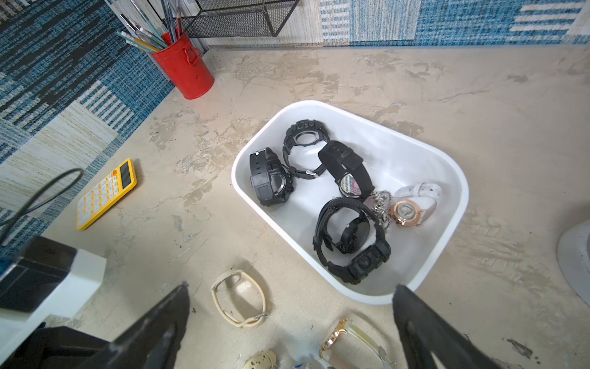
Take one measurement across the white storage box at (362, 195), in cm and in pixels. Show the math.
Physical size ≈ 25.8 cm
Edges: (273, 116), (435, 260)
Size in pixels = sqrt((435 - 273)^2 + (260 - 116)^2) = 217 px
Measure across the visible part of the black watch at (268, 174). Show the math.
Physical size ≈ 7.2 cm
Edges: (258, 151), (281, 202)
Size in pixels = sqrt((281 - 258)^2 + (202 - 151)^2) = 56 px
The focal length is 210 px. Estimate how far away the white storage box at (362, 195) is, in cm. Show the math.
Depth = focal length * physical size / size in pixels = 210 * 25.8 / 217 = 25.0 cm
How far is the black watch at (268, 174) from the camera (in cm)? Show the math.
Depth = focal length * physical size / size in pixels = 210 * 7.2 / 56 = 27.0 cm
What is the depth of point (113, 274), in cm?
33.7
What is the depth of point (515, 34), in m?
0.348
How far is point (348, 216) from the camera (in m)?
0.273
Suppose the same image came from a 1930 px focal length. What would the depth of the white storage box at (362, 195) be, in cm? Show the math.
Depth = focal length * physical size / size in pixels = 1930 * 25.8 / 217 = 229.5 cm
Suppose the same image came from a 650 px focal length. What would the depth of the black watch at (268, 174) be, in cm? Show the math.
Depth = focal length * physical size / size in pixels = 650 * 7.2 / 56 = 83.6 cm
